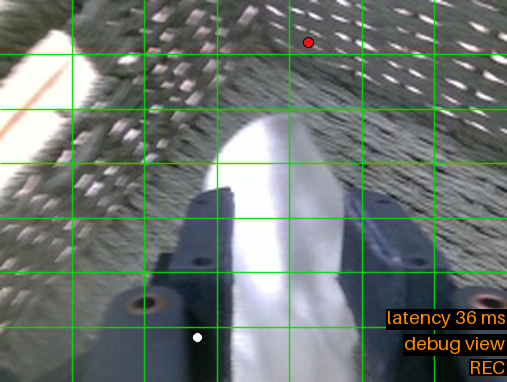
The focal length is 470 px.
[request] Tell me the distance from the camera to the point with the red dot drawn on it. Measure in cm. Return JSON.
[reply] {"estimate_cm": 23.0}
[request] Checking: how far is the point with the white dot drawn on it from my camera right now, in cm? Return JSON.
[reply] {"estimate_cm": 7.7}
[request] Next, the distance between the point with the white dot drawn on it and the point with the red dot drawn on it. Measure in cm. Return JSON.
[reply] {"estimate_cm": 18.5}
